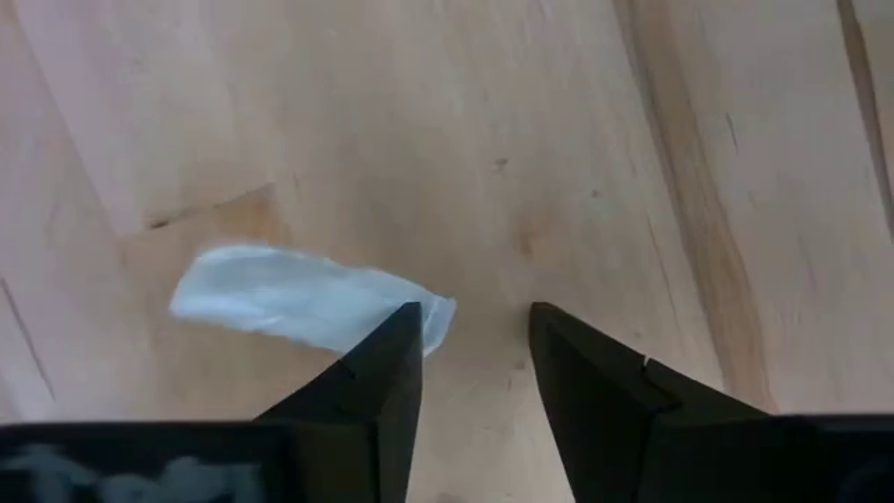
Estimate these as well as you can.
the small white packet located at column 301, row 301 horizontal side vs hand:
left
